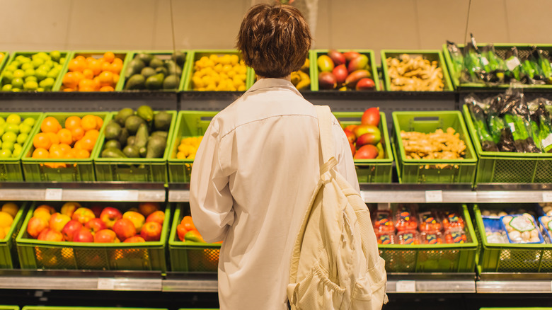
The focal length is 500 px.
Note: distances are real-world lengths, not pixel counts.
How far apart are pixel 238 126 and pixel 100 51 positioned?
6.67ft

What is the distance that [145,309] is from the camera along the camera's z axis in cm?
271

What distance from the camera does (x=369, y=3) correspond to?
445 cm

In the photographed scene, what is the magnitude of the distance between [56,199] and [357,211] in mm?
1725

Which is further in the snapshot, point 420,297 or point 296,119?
point 420,297

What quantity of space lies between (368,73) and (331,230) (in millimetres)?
1675

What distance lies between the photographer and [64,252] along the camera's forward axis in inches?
105

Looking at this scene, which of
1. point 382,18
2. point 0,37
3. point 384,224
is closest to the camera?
point 384,224

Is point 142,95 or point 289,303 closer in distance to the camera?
point 289,303

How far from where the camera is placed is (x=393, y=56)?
3254mm

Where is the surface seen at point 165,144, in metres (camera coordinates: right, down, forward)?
(-0.60, -0.06, 2.74)

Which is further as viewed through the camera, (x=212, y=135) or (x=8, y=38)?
(x=8, y=38)

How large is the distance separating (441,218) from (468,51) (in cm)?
104

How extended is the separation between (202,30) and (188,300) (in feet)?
6.14

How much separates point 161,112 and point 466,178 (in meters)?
1.71

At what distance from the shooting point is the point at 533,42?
10.6 feet

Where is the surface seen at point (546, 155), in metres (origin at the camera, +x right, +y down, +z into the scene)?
(1.39, 0.00, 2.57)

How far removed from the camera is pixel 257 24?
5.24ft

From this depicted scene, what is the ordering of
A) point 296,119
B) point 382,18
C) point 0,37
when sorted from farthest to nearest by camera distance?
point 382,18
point 0,37
point 296,119

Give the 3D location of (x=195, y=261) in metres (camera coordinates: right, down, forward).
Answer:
(-0.43, 0.57, 2.68)

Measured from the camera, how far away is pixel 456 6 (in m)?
4.08

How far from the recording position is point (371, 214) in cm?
288

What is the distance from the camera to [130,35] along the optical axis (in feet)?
12.5
